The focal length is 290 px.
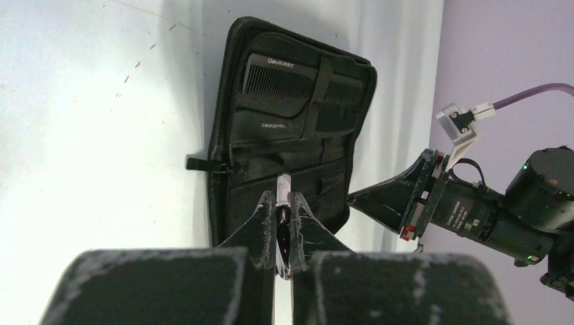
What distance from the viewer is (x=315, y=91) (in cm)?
28.6

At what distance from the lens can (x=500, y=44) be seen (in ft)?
2.326

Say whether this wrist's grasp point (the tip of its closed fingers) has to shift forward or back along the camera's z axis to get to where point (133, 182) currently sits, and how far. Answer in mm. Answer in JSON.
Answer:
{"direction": "forward", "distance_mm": 22}

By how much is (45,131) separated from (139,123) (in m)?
0.044

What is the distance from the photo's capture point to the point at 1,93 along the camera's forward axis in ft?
0.405

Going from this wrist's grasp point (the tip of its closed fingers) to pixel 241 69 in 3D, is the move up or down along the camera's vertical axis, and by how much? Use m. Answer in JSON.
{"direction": "up", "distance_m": 0.084}

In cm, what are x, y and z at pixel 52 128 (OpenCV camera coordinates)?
(-11.3, -1.6, 13.8)

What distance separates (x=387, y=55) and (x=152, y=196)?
1.411 feet

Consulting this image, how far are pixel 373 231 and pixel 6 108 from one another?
19.04 inches

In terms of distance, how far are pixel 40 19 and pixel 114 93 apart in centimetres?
4.2

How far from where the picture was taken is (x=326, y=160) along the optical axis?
1.080ft

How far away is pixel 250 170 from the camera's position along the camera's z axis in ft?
0.770

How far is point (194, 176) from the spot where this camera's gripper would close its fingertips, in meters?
0.086

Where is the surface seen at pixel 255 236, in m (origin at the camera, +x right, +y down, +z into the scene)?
(-0.010, 0.022, 0.089)

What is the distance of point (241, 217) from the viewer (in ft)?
0.741

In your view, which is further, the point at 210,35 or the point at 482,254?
the point at 482,254

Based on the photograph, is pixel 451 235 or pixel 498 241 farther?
pixel 451 235

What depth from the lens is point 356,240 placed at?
448mm

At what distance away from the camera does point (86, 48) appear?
14.6 cm

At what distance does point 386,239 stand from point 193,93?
1.622 ft

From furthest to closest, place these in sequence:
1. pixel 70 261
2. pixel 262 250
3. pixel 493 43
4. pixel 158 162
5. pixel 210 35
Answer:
pixel 493 43, pixel 210 35, pixel 158 162, pixel 70 261, pixel 262 250

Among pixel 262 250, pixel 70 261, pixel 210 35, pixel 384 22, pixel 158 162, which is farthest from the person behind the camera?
pixel 384 22

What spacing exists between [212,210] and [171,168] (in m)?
0.043

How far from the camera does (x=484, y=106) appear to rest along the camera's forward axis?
299 millimetres

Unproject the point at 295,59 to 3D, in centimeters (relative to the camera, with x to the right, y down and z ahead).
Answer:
(0.5, -8.8, 24.9)

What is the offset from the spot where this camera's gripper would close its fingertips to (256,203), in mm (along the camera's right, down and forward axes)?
(-26, 14, 91)

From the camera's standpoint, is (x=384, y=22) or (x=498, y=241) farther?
(x=384, y=22)
